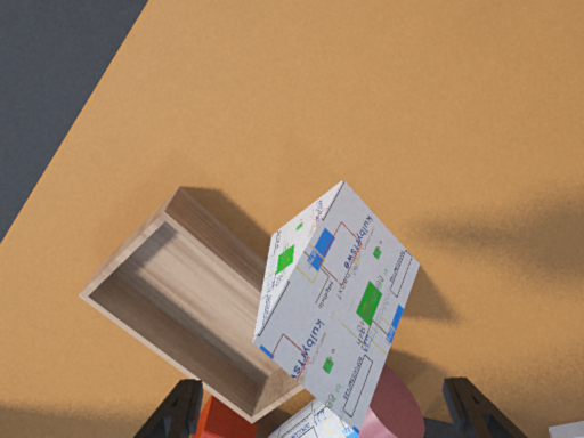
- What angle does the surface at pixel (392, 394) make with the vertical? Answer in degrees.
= 0
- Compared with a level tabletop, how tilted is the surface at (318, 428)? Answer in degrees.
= 63
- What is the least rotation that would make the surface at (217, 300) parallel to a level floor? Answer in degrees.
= 0
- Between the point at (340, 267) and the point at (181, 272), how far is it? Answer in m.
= 0.091
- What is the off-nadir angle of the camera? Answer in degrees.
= 28
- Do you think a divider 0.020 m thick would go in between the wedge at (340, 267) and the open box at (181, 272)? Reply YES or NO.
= NO.
